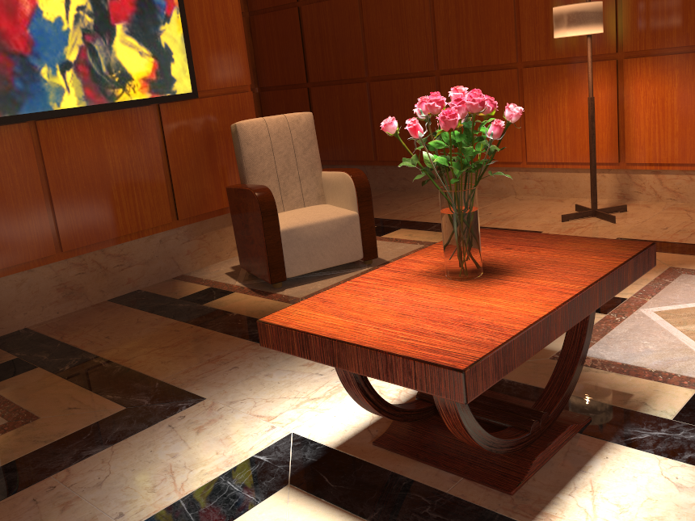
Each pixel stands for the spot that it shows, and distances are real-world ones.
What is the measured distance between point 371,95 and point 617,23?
239cm

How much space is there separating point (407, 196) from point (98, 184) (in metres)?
3.09

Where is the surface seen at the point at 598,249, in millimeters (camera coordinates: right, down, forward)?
(841, -36, 2419)

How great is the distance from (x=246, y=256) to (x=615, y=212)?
2.61 meters

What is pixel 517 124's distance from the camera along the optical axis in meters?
5.82

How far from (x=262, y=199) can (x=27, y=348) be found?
1.46 meters

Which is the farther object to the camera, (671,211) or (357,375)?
(671,211)

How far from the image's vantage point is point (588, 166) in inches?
218

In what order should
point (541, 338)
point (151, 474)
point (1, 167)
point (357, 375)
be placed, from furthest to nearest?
point (1, 167) → point (151, 474) → point (357, 375) → point (541, 338)

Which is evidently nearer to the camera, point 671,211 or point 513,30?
point 671,211

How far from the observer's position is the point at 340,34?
22.3 feet

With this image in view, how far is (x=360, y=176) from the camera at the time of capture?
14.3 ft

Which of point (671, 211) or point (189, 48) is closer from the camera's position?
point (189, 48)

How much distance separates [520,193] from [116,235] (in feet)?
11.0

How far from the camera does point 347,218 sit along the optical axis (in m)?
4.32

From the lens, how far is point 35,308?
4.04m

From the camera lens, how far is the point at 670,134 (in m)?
5.05

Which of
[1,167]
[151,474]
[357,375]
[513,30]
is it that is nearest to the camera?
[357,375]

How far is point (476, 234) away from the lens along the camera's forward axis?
2.23 m

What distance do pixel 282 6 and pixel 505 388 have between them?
5647 millimetres

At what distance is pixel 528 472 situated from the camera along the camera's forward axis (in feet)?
6.94

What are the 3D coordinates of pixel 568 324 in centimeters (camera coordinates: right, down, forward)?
(61, 18, 200)

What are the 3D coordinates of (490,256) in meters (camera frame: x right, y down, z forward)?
(0.49, -0.01, 2.48)
